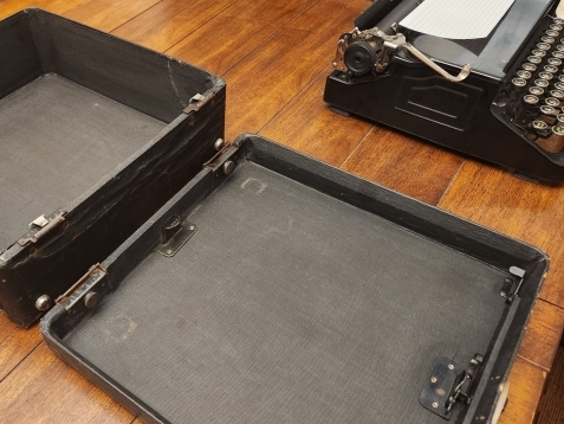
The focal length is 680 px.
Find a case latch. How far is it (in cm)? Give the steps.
Location: (448, 385)
Edges: (428, 409), (477, 354)
Apparent span = √((477 − 428)² + (409 − 354)²) = 74 px
Real span ≈ 5.9 cm
Distance from the camera = focal length × real span / apparent span = 680 × 5.9 / 74 = 54.2 cm
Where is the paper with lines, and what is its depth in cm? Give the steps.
Location: (458, 15)
Edges: (401, 20), (509, 8)
Apparent span = √((509 − 401)² + (20 − 8)²) = 109 px
Real span ≈ 12.2 cm
Distance from the camera = focal length × real span / apparent span = 680 × 12.2 / 109 = 76.1 cm
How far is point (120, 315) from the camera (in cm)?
60.0
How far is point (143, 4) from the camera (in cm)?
101.0
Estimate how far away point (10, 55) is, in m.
0.819
